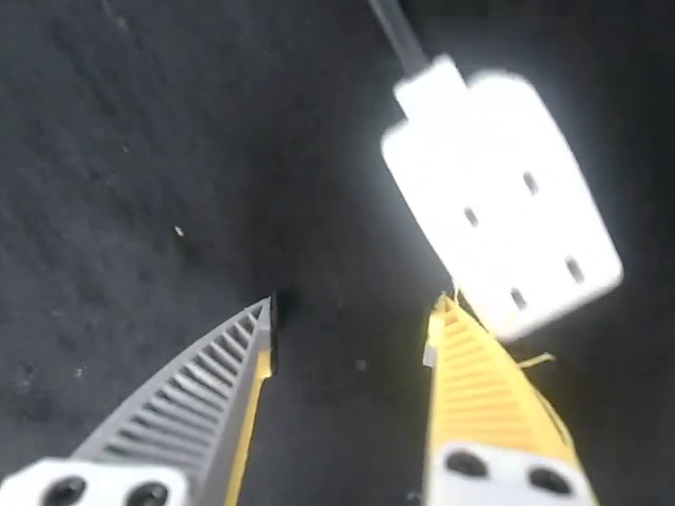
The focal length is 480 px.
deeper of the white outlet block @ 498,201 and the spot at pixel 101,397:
spot at pixel 101,397
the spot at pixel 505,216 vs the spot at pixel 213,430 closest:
spot at pixel 213,430
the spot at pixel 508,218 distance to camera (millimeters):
117
